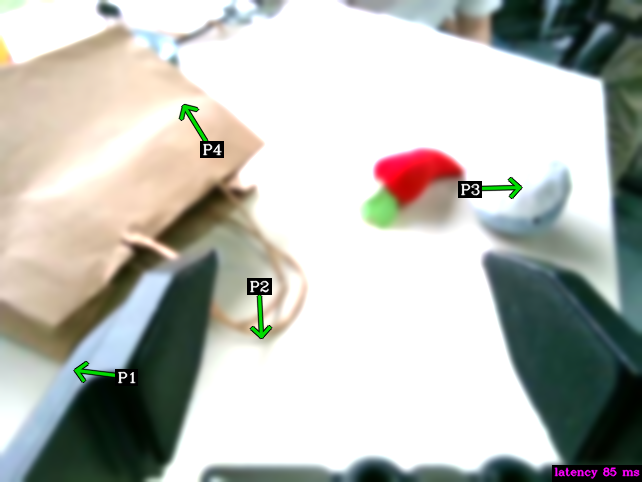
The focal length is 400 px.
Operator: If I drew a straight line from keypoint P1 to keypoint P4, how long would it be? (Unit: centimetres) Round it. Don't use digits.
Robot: Twenty-eight centimetres.
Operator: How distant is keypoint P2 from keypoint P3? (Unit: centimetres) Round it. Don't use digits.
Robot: Twenty-two centimetres.
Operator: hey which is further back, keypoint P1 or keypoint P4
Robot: Keypoint P4.
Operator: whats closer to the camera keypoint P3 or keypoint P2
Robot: Keypoint P2.
